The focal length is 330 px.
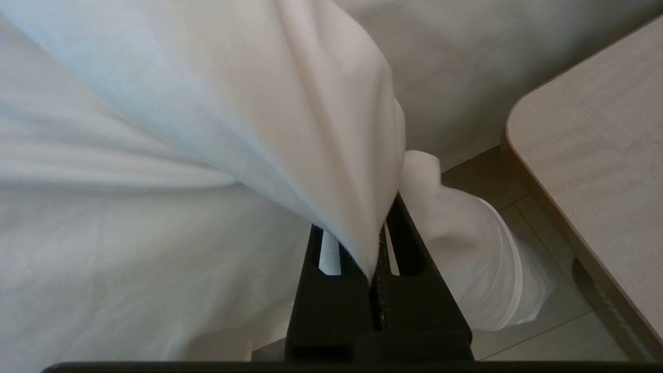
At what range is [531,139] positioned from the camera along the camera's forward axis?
0.16 m

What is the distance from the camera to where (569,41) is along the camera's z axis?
19.2cm

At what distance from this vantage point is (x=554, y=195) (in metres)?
0.15

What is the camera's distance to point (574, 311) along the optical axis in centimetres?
56.0

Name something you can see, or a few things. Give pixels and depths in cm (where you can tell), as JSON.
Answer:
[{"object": "duvet", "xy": [217, 119]}, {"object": "small table", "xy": [601, 155], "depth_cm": 14.8}]

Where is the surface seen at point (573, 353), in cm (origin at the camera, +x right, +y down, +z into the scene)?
(40.7, 27.8, 55.7)

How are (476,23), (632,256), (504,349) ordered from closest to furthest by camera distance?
(632,256)
(476,23)
(504,349)

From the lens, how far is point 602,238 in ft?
0.47

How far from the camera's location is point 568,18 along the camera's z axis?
18.2 centimetres

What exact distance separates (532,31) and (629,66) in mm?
49

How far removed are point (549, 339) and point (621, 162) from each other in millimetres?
555

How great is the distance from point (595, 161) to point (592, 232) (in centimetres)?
3.2

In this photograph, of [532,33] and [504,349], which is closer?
[532,33]

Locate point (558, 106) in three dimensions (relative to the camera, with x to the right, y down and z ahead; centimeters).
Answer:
(10.8, -3.9, 15.8)

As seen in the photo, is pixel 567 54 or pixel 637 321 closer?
pixel 637 321

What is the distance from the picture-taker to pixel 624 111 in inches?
5.85

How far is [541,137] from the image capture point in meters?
0.16
